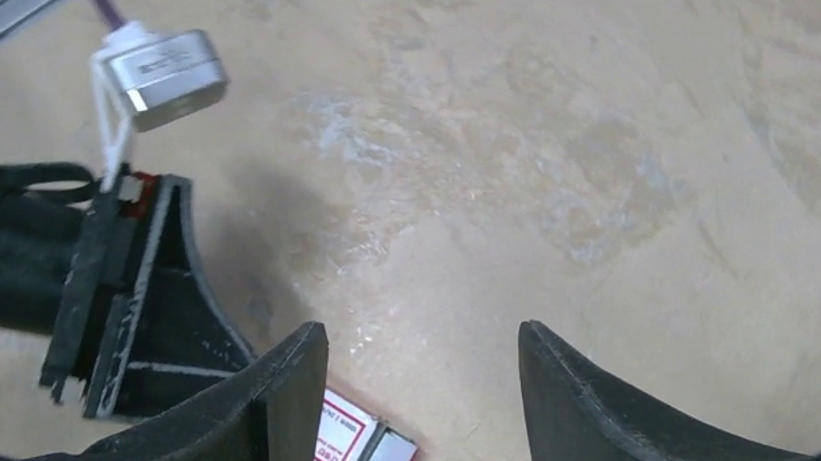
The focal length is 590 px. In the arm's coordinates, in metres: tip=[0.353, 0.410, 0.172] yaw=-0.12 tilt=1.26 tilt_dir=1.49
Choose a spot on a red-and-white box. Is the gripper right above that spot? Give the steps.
Red-and-white box: at (363, 457)
Going straight down, the gripper lands at: (462, 412)
Error right in the image ≈ -0.048 m
Error up in the image ≈ -0.022 m
Image right, in the arm's axes = (cos(yaw), sin(yaw)) = (cos(-0.12), sin(-0.12)) = (0.993, -0.120)
Image up, in the arm's axes = (-sin(yaw), cos(yaw)) = (0.120, 0.993)
Move = error right × image right + error up × image up = -0.048 × (0.993, -0.120) + (-0.022) × (0.120, 0.993) = (-0.050, -0.016) m
Target = tip + move = (0.353, 0.410) + (-0.050, -0.016) = (0.303, 0.394) m
Length of the move = √((-0.050)² + (-0.016)²) = 0.052 m
Lined up (within 0.02 m)? 0.052 ≥ 0.02, so no
